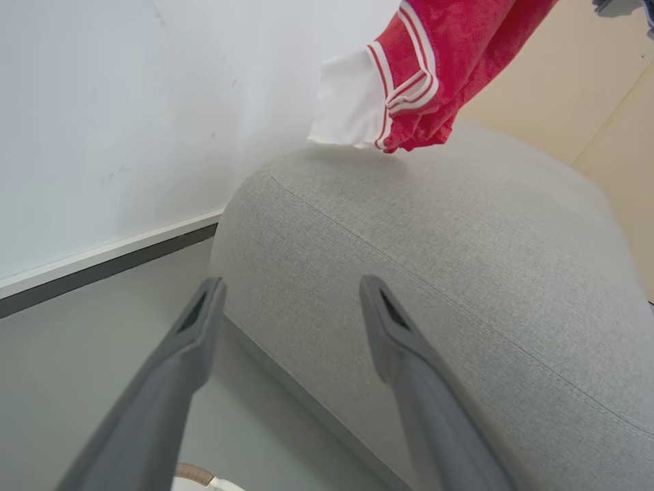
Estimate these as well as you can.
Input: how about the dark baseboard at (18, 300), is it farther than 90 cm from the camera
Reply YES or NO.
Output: NO
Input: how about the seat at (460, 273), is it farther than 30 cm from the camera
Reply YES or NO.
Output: YES
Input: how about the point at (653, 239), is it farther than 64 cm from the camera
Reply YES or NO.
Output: YES
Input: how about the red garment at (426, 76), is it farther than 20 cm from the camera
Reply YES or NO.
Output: YES
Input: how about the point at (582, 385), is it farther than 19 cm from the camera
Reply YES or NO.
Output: YES
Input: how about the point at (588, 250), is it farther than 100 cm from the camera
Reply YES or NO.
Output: NO
